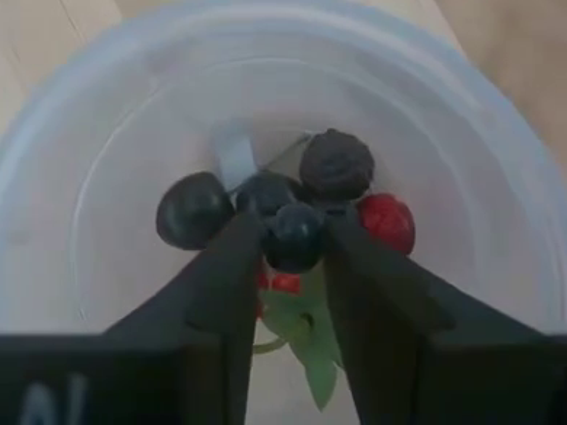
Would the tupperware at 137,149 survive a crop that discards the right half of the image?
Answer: yes
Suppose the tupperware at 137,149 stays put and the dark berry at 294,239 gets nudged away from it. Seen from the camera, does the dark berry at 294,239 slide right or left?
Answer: right
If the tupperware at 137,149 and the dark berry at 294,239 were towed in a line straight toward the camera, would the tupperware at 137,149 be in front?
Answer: no
